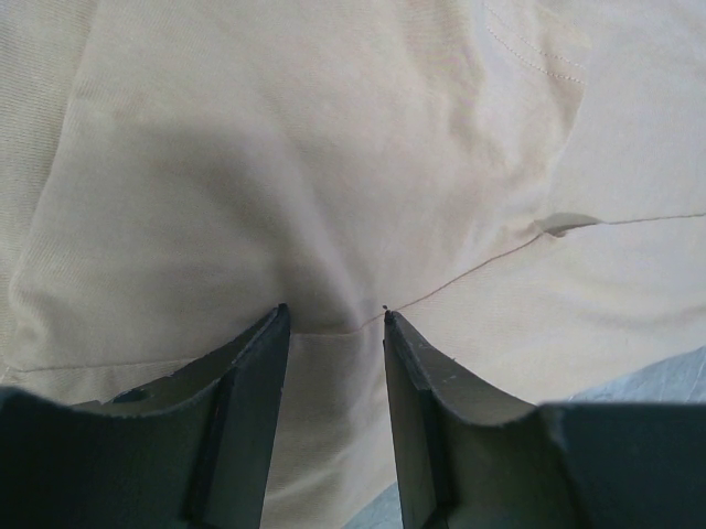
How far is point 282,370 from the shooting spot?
14.0 cm

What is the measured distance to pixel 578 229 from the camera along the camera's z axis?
0.24 meters

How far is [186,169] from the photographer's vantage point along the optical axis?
12.8 centimetres

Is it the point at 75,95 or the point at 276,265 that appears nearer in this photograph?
the point at 75,95

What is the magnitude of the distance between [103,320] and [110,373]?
0.055 ft

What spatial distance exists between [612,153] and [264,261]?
216 mm

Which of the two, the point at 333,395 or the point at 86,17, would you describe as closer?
the point at 86,17

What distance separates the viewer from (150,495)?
0.06 metres

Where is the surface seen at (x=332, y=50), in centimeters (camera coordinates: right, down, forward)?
(-0.6, -7.3, 14.3)

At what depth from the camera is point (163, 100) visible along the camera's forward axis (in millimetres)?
120

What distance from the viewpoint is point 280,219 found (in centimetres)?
14.6

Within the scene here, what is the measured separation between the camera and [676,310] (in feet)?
1.12

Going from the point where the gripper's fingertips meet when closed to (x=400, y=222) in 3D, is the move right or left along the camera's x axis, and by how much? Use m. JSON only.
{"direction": "right", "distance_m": 0.026}

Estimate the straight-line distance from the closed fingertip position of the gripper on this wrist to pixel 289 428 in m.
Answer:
0.05

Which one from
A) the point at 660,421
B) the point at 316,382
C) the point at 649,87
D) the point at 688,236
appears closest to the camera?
the point at 660,421

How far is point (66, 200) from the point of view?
0.11m

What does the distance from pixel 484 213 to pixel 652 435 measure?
17.3 cm

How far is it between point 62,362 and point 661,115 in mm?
335

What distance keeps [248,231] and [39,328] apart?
0.209 feet

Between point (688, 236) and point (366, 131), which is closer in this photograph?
point (366, 131)

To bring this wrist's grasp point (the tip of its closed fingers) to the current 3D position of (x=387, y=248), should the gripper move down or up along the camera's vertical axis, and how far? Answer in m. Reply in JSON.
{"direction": "up", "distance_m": 0.025}

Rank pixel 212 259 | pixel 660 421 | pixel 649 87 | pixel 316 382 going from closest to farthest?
pixel 660 421
pixel 212 259
pixel 316 382
pixel 649 87

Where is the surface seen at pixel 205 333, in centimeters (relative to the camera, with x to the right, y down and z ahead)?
(-4.8, 2.2, 14.1)

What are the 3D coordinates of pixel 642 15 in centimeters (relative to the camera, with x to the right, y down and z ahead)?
(15.9, -13.7, 23.3)

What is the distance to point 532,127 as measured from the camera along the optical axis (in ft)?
0.67

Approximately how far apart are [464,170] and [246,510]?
0.15 m

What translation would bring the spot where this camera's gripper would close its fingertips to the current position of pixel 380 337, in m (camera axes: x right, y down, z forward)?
(0.018, 0.012, 0.030)
